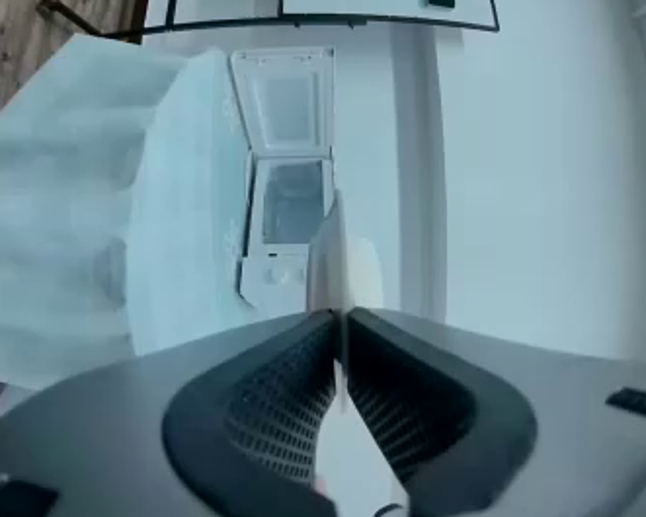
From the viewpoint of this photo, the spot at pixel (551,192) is 117.4cm away.
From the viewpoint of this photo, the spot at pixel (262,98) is 68.0cm away.
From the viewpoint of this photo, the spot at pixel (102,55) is 31.1cm away.
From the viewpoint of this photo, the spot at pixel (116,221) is 29.9cm away.
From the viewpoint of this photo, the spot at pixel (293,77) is 61.8cm away.
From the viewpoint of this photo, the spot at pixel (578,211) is 120.5cm away.
